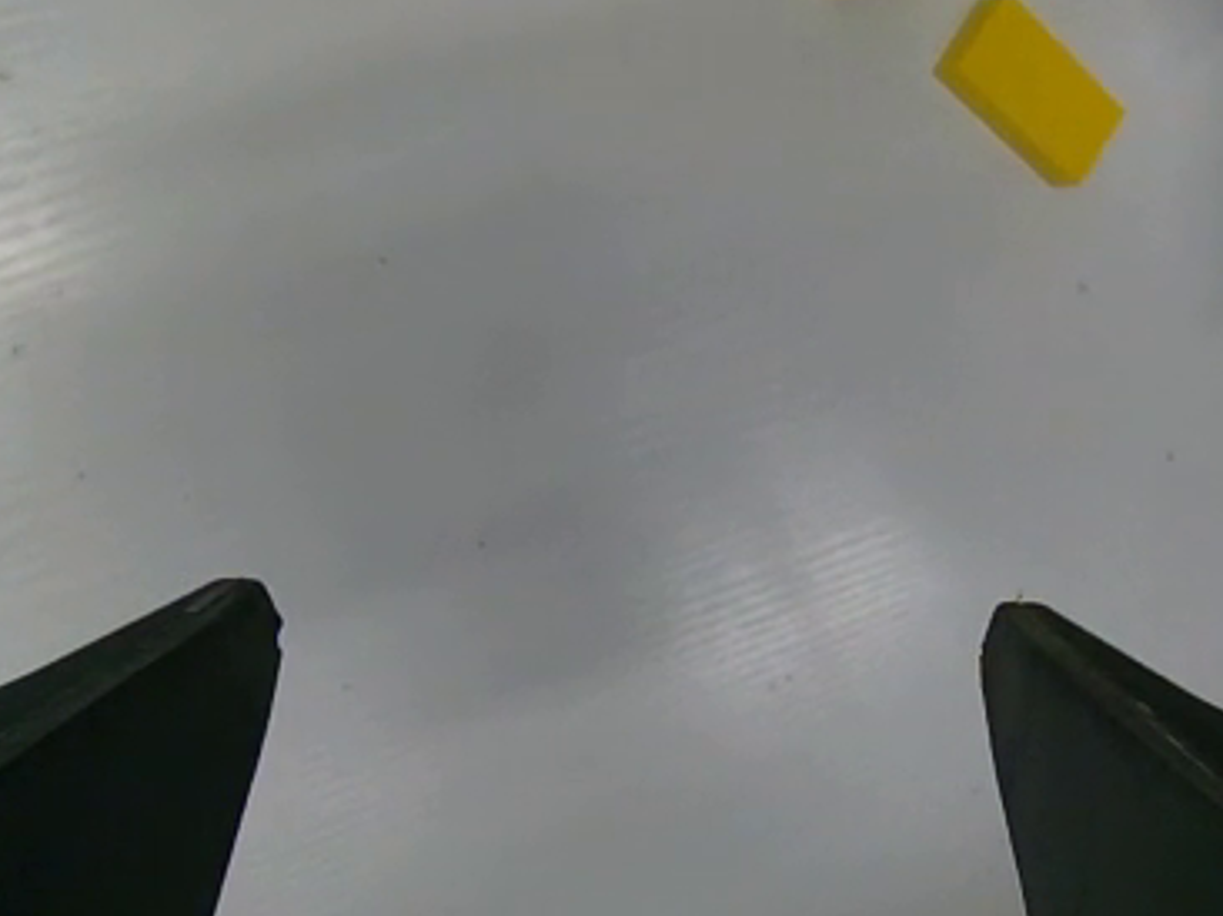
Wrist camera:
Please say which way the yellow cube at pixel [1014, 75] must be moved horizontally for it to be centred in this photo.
left
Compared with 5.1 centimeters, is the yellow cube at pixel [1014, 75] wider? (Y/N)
N
